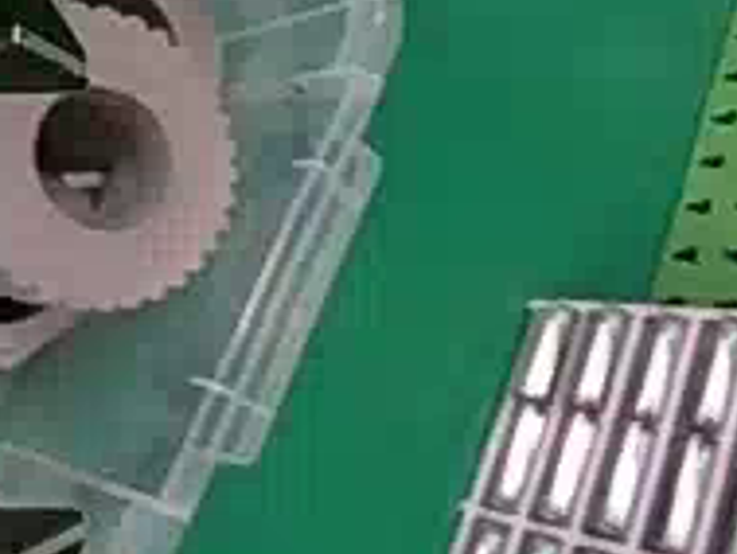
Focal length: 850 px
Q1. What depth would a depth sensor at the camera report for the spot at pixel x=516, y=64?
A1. 0.623 meters.

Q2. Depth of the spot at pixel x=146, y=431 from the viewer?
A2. 0.314 meters.

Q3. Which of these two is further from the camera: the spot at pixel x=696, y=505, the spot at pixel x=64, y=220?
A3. The spot at pixel x=696, y=505.

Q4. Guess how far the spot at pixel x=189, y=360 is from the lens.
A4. 0.315 meters.

